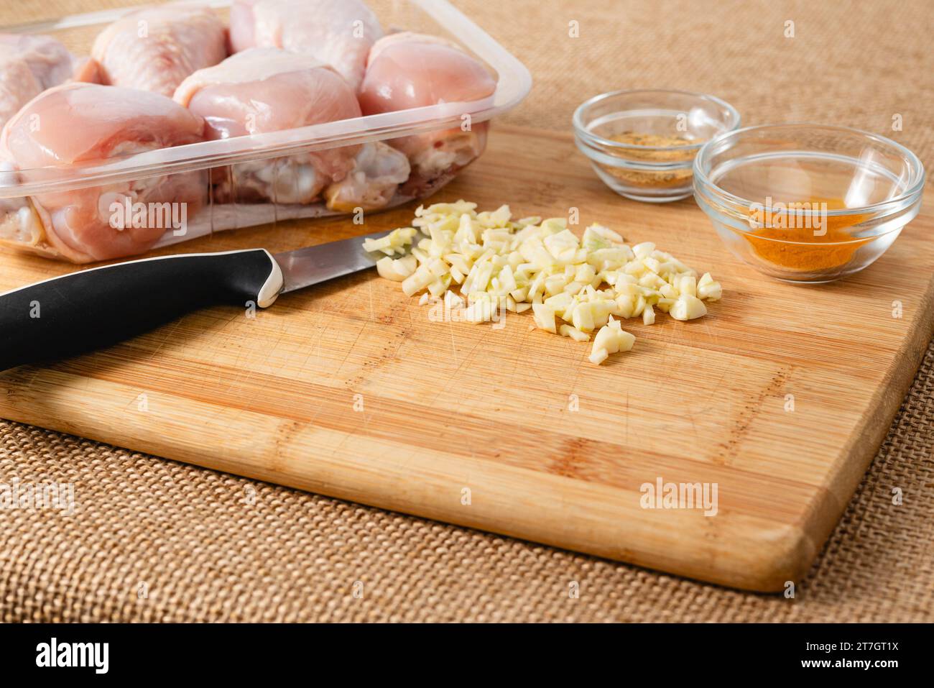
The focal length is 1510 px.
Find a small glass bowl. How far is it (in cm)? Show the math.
Pixel: (808, 196)
Opposite edges: (694, 193), (920, 202)
Size in pixels = sqrt((920 - 694)^2 + (202 - 193)^2) = 226 px
Actual size ≈ 8.7 cm
Distance from the camera = focal length * actual size / size in pixels = 1510 * 8.7 / 226 = 58.1 cm
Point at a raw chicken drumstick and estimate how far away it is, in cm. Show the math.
Pixel: (282, 108)
Opposite edges: (196, 72), (391, 193)
Size in pixels = sqrt((391 - 196)^2 + (193 - 72)^2) = 229 px
Actual size ≈ 8.8 cm
Distance from the camera = focal length * actual size / size in pixels = 1510 * 8.8 / 229 = 58.0 cm
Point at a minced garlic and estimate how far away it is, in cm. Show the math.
Pixel: (541, 273)
Opposite edges: (367, 242), (718, 298)
Size in pixels = sqrt((718 - 367)^2 + (298 - 242)^2) = 355 px
Actual size ≈ 13.0 cm
Distance from the camera = focal length * actual size / size in pixels = 1510 * 13.0 / 355 = 55.3 cm
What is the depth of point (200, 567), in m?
0.45
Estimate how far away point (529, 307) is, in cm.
54.5
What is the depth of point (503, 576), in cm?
45.1
